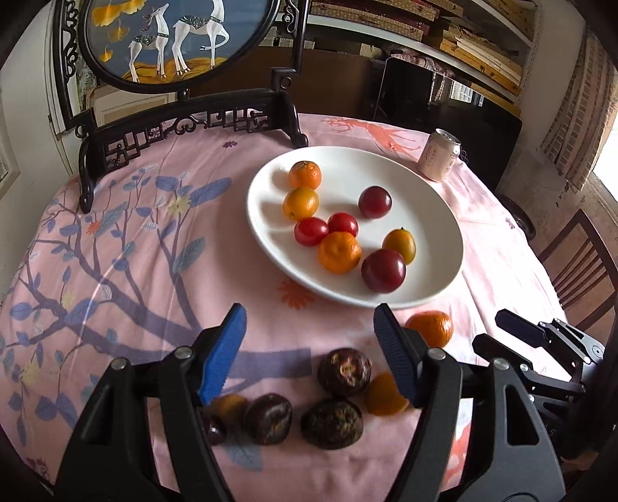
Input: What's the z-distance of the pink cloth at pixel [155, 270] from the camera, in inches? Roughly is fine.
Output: Looks like 8 in.
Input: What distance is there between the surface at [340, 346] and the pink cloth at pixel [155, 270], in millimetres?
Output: Approximately 187 mm.
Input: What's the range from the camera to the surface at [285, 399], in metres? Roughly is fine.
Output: 0.13 m or so.
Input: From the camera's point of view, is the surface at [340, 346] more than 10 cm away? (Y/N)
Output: Y
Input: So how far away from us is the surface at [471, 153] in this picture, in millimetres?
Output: Somewhere near 1025 mm.
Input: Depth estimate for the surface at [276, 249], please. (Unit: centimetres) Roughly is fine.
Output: 22 cm or so.
